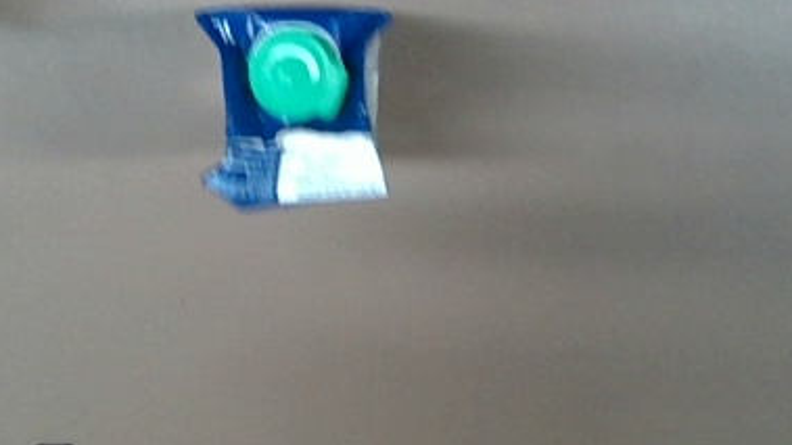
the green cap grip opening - 34 millimeters
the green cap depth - 281 millimeters
